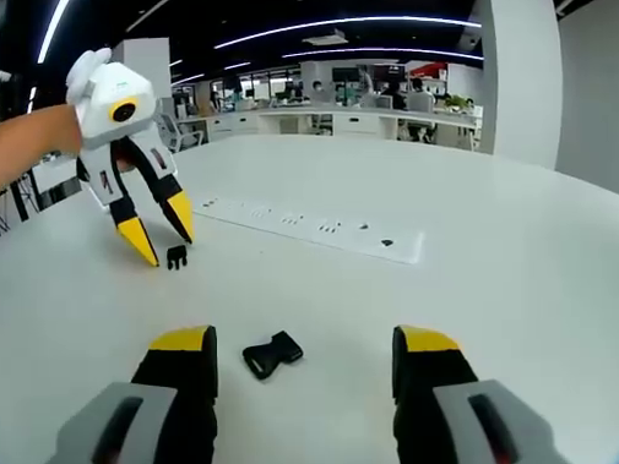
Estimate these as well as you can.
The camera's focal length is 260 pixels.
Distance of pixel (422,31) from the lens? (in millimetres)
Around 3286 millimetres.
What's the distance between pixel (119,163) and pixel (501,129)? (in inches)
I get 85.3 inches.
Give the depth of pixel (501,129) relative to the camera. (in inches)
About 56.1 inches.
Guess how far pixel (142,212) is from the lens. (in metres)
0.315 metres.
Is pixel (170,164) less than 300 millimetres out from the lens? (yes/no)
yes
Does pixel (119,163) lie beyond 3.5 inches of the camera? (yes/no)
yes
